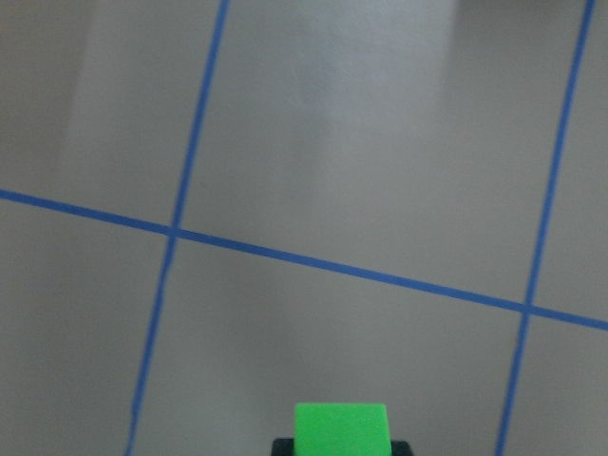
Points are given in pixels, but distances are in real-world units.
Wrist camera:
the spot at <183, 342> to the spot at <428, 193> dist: 0.32 meters
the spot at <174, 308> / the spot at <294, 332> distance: 0.13 meters
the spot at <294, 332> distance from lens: 0.48 meters
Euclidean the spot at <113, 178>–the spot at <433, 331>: 0.39 meters
